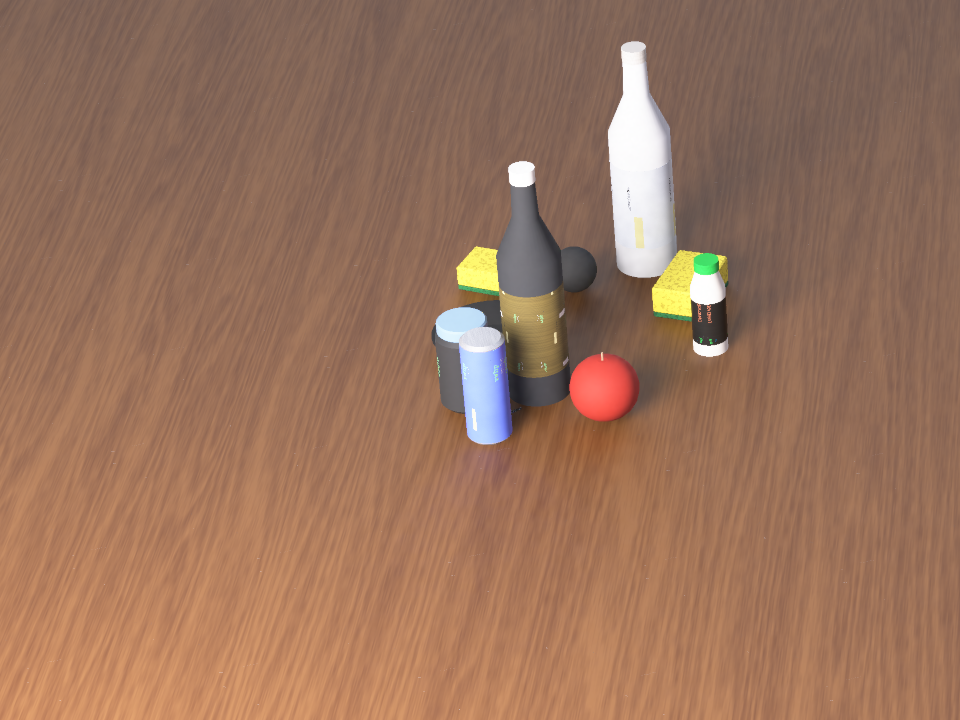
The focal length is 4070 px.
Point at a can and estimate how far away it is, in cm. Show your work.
Location: (485, 385)
Edge pixels: (480, 327), (491, 444)
Span in pixels = √((491 - 480)² + (444 - 327)²) = 118 px
Actual span ≈ 14.1 cm
Distance from the camera = focal length × actual span / span in pixels = 4070 × 14.1 / 118 = 486.3 cm
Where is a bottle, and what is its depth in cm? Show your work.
Location: (708, 307)
Edge pixels: (705, 253), (711, 355)
Span in pixels = √((711 - 705)² + (355 - 253)²) = 102 px
Actual span ≈ 12.8 cm
Distance from the camera = focal length × actual span / span in pixels = 4070 × 12.8 / 102 = 510.7 cm
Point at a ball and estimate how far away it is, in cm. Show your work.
Location: (577, 268)
Edge pixels: (577, 247), (581, 290)
Span in pixels = √((581 - 577)² + (290 - 247)²) = 43 px
Actual span ≈ 5.4 cm
Distance from the camera = focal length × actual span / span in pixels = 4070 × 5.4 / 43 = 511.1 cm
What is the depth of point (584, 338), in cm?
492.9
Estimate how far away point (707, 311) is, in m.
4.838
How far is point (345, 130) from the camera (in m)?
5.434
